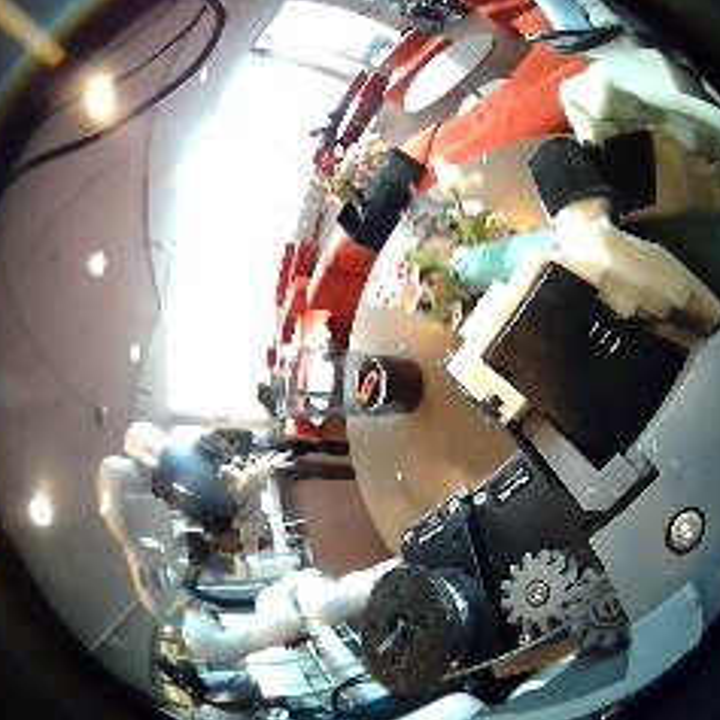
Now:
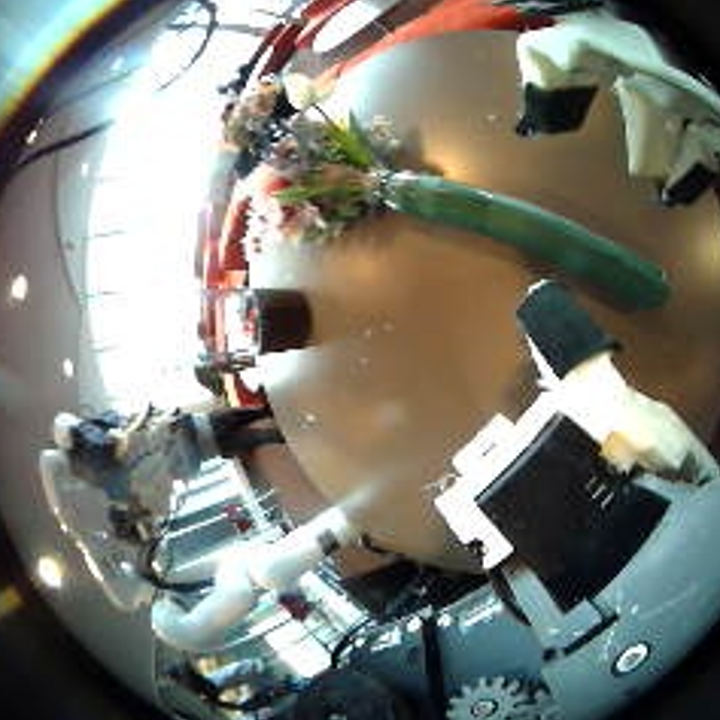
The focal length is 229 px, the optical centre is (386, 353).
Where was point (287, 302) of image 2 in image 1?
[407, 375]
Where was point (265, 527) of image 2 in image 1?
[283, 552]
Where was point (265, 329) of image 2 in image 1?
[388, 398]
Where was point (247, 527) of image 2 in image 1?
[264, 545]
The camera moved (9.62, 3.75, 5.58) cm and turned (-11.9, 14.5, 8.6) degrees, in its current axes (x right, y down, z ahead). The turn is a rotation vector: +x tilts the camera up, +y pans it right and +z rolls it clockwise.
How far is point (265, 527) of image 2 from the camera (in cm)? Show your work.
Same point in image 1: (283, 552)
Lens distortion: too large to triangulate
Depth ≈ 346.1 cm
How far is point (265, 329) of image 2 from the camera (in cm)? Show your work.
Same point in image 1: (388, 398)
Lens distortion: too large to triangulate
Depth ≈ 33.5 cm
